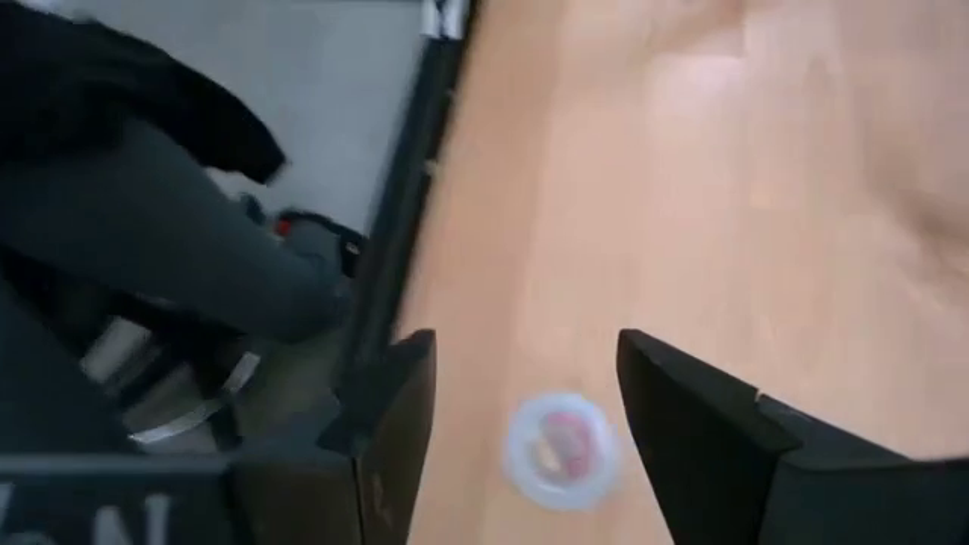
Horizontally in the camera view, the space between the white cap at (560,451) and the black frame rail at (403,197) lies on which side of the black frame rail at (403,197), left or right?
right

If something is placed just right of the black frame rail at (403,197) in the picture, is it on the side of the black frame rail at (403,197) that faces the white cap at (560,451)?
yes

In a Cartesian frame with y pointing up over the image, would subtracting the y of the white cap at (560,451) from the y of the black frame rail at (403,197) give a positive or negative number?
positive

